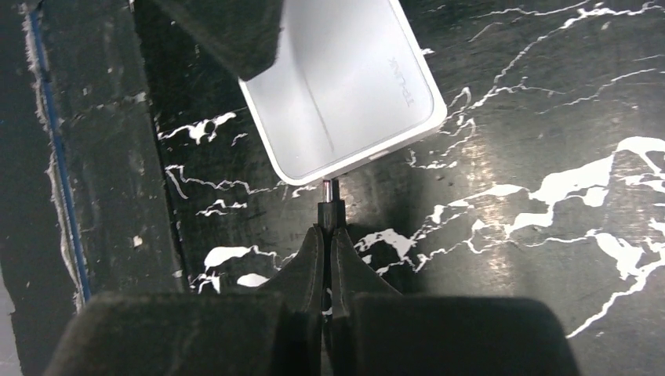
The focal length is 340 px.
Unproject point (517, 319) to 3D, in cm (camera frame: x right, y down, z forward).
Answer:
(1.8, 1.2, 3.2)

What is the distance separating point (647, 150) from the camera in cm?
12.6

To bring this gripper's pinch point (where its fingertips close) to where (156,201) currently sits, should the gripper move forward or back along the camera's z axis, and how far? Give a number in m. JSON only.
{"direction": "forward", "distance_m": 0.030}

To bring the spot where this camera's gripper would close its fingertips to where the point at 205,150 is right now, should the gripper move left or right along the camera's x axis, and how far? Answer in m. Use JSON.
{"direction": "left", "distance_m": 0.056}

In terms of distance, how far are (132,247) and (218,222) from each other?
56 mm

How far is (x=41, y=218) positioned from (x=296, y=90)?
174 mm

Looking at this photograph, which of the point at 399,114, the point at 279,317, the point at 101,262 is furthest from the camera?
the point at 101,262

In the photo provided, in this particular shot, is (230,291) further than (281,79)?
Yes

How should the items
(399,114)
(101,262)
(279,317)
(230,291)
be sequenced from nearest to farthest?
(279,317) < (399,114) < (230,291) < (101,262)

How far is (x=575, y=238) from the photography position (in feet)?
0.43

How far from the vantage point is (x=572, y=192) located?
132 mm

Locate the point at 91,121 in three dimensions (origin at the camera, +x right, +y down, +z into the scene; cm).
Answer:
(-13.5, -3.9, 18.8)

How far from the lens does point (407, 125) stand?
124mm

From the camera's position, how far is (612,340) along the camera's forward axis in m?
0.13

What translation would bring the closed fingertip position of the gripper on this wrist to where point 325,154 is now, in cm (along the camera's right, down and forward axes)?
(0.5, -3.2, -1.8)

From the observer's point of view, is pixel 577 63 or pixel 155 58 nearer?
pixel 577 63

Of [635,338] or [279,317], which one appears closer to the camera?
[279,317]

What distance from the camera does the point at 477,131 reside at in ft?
0.46

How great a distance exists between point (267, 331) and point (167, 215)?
166mm

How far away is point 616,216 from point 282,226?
137mm

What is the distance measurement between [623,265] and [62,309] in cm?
27.6

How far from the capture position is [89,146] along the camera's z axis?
0.617 ft

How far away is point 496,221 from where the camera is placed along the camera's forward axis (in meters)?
0.14

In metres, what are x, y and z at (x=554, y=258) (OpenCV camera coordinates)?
(0.088, 0.027, 0.135)

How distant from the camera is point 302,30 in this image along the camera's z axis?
13.2 cm

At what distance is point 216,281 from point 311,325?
139 millimetres

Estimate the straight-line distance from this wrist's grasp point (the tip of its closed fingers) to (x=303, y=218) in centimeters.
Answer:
1.2
